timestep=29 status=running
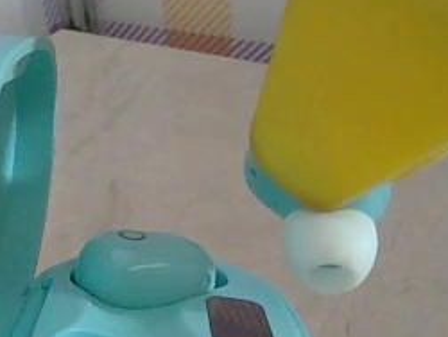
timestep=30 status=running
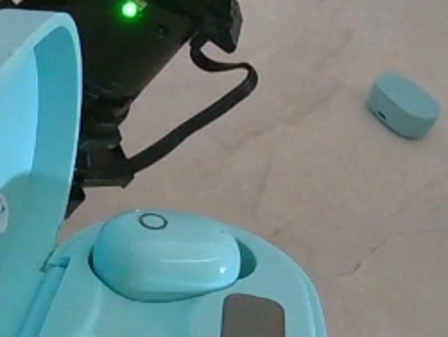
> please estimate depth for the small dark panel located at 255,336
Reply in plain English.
Roughly 90 mm from the viewpoint.
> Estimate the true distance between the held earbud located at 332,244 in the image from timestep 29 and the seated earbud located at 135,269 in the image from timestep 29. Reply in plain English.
27 mm or so.
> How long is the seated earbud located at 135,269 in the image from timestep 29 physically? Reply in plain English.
21 mm.
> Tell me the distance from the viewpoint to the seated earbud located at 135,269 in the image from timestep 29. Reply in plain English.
About 99 mm.
